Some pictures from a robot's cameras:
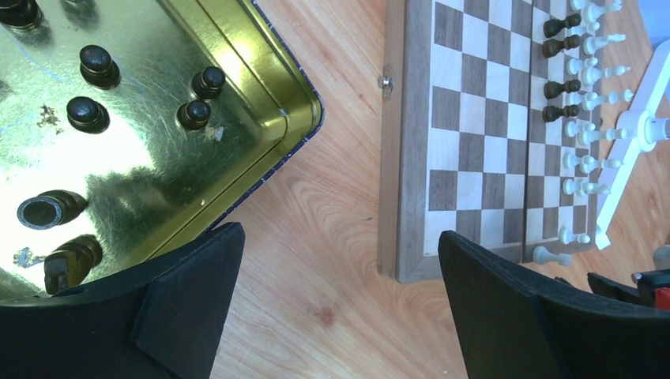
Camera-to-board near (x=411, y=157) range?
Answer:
Around 24.1 cm.
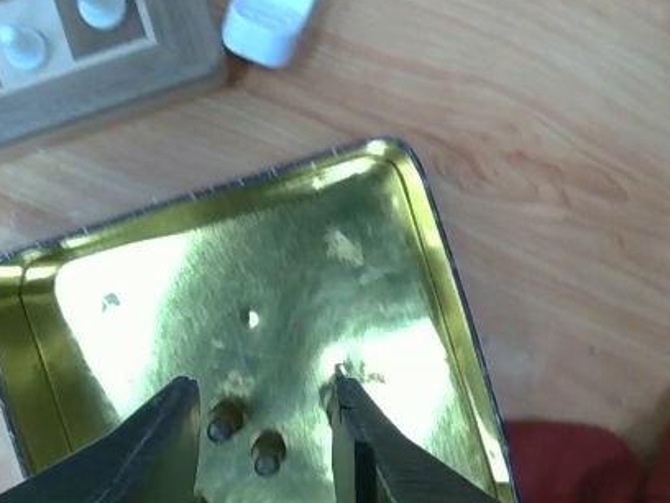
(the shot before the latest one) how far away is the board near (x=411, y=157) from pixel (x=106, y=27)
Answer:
Around 19.0 cm.
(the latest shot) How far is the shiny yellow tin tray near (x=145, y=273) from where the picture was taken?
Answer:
Around 29.5 cm.
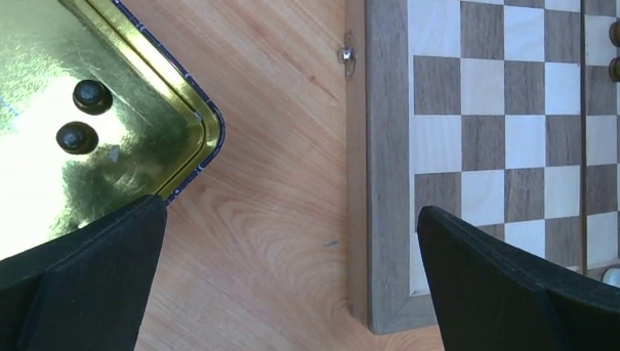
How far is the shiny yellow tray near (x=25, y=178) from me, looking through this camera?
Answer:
Around 18.5 cm.
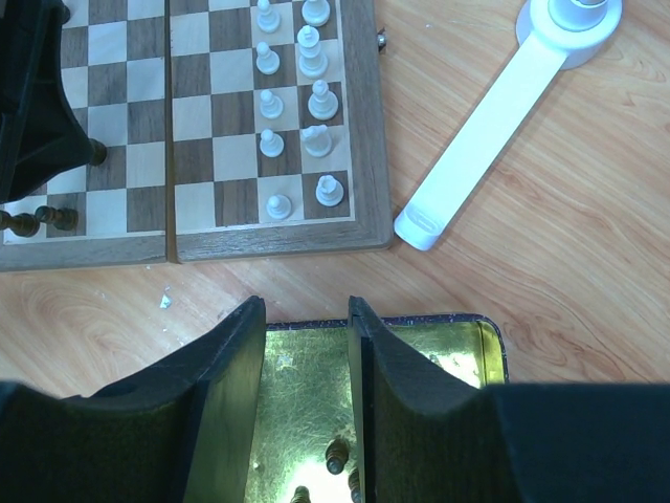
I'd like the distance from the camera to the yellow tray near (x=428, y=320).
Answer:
Around 25.8 cm.
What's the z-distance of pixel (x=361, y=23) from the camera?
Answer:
Around 30.5 cm.
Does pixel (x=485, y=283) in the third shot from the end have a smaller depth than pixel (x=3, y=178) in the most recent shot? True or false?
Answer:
False.
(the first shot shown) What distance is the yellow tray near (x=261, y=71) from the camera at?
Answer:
Around 19.5 cm.
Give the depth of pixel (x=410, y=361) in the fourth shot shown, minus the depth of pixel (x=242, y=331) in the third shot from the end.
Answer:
-20.6 cm.
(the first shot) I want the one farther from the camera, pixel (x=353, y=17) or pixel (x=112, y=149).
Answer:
Pixel (x=353, y=17).
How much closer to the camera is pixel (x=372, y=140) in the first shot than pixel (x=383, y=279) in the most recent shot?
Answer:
6.0 cm.
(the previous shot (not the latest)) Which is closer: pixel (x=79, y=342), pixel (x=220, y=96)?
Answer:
Pixel (x=79, y=342).
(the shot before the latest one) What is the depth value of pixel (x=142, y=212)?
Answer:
Around 12.9 cm.
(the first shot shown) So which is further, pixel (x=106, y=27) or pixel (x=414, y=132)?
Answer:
Pixel (x=414, y=132).
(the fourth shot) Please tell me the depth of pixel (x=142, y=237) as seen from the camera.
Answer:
Around 30.1 cm.
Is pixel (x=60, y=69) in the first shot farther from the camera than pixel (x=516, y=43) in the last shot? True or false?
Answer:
False.
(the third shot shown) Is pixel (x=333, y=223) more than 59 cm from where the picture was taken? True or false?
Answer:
False.
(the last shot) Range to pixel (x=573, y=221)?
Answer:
Around 30.8 cm.
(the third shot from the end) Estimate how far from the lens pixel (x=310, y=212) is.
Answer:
Around 29.8 cm.
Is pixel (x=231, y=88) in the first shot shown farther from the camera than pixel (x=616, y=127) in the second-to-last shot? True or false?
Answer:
False.
